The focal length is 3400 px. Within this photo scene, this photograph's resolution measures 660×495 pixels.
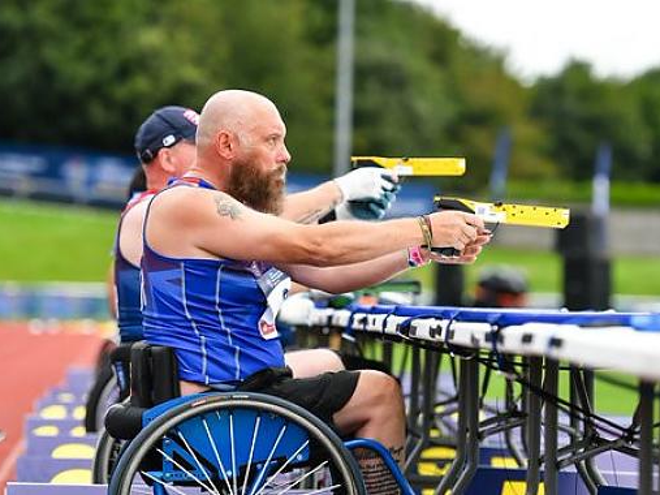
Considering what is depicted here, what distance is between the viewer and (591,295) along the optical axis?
45.4 meters

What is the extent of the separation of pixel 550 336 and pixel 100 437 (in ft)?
15.4

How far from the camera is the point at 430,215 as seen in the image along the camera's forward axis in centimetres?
1002

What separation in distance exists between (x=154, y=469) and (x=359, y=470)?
61 centimetres

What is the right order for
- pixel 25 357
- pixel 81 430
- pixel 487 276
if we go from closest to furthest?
pixel 81 430
pixel 487 276
pixel 25 357

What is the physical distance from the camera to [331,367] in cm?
1187

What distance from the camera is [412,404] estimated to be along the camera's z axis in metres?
15.9

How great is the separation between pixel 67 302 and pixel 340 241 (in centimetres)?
5845

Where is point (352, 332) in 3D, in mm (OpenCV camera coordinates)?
(89, 344, 13711)

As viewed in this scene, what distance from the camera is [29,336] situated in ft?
179

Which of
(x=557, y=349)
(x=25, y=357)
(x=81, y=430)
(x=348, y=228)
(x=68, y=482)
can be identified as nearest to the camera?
(x=557, y=349)

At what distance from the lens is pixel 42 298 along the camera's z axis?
68.3 metres

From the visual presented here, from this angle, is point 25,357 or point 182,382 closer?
point 182,382

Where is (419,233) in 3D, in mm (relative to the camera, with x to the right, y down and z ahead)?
(264, -40, 10004)

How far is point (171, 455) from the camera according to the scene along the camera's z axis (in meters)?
9.66

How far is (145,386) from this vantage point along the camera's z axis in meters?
10.3

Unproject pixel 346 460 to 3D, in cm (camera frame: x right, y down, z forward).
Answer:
(5, 60, 955)

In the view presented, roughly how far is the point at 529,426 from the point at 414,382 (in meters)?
5.11

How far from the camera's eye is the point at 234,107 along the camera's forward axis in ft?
34.4

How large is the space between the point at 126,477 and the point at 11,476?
9.44 metres

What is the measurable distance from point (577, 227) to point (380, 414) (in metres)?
34.8

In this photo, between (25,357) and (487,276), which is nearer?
(487,276)
